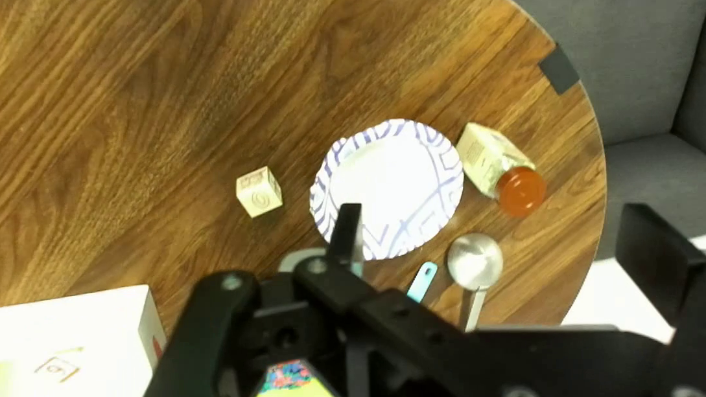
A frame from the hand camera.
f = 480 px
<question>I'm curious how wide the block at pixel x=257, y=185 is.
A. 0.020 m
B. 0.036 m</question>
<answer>B</answer>
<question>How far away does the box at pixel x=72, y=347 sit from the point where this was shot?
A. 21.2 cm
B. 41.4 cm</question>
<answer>B</answer>
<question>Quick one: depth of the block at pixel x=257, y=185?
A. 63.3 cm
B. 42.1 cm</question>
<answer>B</answer>
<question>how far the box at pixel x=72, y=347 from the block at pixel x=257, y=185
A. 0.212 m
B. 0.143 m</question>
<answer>A</answer>
